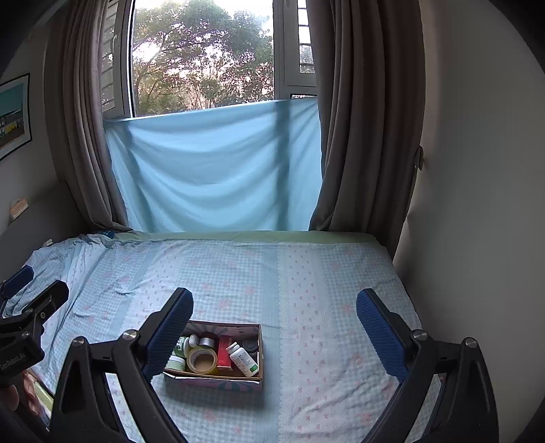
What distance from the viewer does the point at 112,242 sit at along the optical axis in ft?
3.220

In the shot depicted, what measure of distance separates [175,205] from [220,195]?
0.322 m

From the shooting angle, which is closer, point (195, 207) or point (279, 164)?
point (279, 164)

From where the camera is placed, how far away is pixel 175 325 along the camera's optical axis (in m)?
0.092

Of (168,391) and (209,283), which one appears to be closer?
(168,391)

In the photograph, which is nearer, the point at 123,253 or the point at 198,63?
the point at 198,63

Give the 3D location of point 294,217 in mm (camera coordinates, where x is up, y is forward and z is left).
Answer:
(99, 1272, -132)

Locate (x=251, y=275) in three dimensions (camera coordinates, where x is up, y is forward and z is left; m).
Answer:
(-0.167, 0.831, 0.089)

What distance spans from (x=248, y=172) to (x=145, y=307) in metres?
0.841

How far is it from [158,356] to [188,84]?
3.958 ft

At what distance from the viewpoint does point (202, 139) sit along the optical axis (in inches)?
38.91

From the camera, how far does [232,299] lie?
740 mm

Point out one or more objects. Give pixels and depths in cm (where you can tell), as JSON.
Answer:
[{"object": "tape roll", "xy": [201, 360], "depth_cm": 54.1}, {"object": "white pill bottle", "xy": [243, 358], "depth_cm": 49.8}, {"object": "open cardboard box", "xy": [218, 382], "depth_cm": 43.7}, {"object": "wall", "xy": [477, 204]}, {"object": "red box", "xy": [224, 352], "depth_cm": 53.7}]

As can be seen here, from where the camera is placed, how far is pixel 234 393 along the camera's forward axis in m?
0.462

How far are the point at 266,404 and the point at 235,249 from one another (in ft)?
2.201

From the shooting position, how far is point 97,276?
0.784 metres

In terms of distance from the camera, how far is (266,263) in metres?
0.885

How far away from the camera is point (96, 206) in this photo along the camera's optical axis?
0.935m
